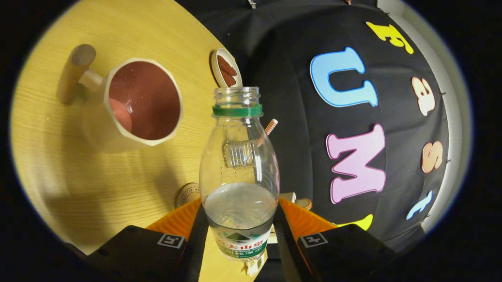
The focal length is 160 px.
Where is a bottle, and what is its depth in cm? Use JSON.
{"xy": [239, 170], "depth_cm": 9.0}
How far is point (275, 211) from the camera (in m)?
0.107
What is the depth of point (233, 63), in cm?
62.5
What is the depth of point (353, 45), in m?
0.530
